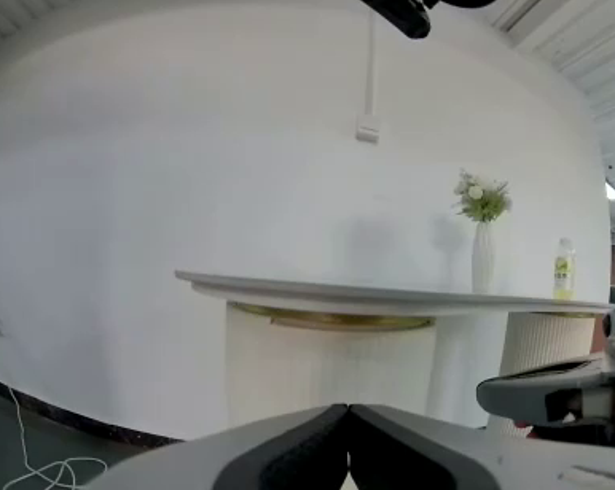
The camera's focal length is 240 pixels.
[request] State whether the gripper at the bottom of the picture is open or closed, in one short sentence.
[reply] The gripper appears closed, with its dark fingers meeting in the middle.
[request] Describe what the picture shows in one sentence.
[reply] A wide-angle view past a dark gripper shows a white table against a white wall, with a white vase of flowers and a bottle on it, and a white cable on the floor at the lower left.
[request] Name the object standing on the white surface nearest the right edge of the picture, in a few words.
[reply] A bottle with a yellowish label
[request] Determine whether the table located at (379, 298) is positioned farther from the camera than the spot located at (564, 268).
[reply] no
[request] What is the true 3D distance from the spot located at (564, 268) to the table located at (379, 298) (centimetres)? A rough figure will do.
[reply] about 81 cm
